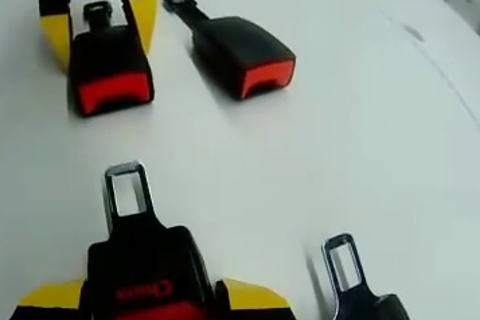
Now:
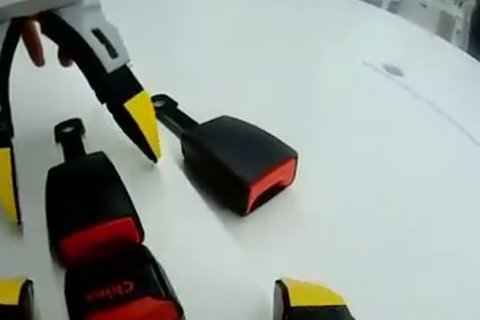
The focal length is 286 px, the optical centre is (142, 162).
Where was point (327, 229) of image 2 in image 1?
[313, 132]
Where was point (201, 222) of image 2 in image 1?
[198, 98]
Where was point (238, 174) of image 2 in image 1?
[237, 57]
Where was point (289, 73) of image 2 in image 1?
[310, 3]
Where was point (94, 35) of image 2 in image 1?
out of view
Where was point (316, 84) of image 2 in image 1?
[334, 18]
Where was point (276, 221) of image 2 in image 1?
[267, 111]
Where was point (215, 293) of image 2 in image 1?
[200, 157]
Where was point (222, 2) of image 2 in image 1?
out of view
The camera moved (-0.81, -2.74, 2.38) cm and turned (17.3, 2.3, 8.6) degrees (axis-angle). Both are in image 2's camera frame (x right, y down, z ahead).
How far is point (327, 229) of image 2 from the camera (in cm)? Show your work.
Same point in image 1: (313, 132)
Lens distortion: too large to triangulate
Depth by eye ≈ 14.9 cm
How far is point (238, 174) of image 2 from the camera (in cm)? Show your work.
Same point in image 1: (237, 57)
Lens distortion: too large to triangulate
Depth by eye ≈ 15.8 cm
